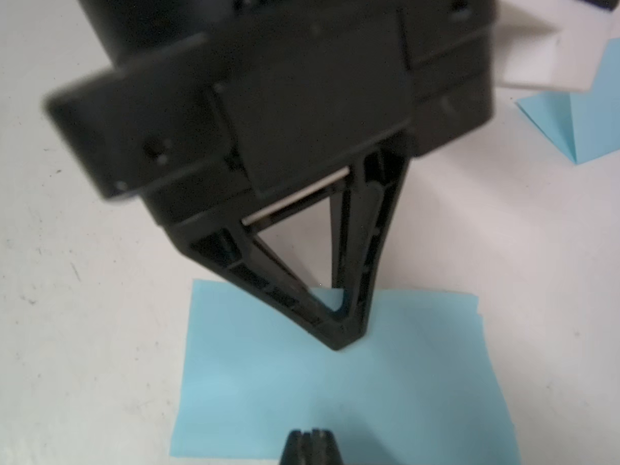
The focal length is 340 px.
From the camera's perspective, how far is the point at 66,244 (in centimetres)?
14.6

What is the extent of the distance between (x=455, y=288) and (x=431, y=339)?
28mm

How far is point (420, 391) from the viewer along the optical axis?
12.9 centimetres

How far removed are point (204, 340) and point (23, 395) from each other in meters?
0.06

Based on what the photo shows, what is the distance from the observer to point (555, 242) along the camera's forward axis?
0.18 meters

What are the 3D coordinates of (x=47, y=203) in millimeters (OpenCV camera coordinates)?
(-121, -12, 156)

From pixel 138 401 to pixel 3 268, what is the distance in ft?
0.26

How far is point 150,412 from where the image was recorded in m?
0.12

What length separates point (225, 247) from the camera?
0.283ft

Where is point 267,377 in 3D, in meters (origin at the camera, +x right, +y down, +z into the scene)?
(-0.016, 0.051, 0.125)

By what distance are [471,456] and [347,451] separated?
45mm

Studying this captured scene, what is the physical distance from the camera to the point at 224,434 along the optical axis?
0.11 metres

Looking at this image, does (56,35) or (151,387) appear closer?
(151,387)

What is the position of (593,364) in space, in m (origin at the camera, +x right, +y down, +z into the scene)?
(0.119, 0.052, 0.144)

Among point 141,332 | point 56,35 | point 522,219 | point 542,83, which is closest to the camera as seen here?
point 542,83

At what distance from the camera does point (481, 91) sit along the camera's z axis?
2.62 inches

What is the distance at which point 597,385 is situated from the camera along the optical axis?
0.14 m

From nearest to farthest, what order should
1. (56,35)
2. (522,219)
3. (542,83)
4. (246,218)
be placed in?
1. (246,218)
2. (542,83)
3. (522,219)
4. (56,35)

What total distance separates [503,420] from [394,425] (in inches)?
1.68

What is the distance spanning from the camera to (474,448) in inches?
4.72

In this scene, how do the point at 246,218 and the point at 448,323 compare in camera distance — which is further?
the point at 448,323

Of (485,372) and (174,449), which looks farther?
(485,372)

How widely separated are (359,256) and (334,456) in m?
0.05
